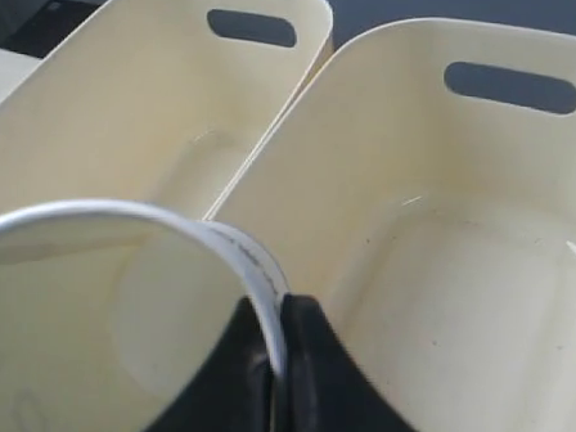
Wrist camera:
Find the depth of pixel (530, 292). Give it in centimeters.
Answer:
39 cm
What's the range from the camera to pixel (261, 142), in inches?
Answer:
13 in
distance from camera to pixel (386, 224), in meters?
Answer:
0.45 m
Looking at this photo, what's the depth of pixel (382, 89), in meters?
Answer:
0.39 m
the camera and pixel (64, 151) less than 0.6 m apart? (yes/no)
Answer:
yes
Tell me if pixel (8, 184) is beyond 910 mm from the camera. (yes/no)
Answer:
no
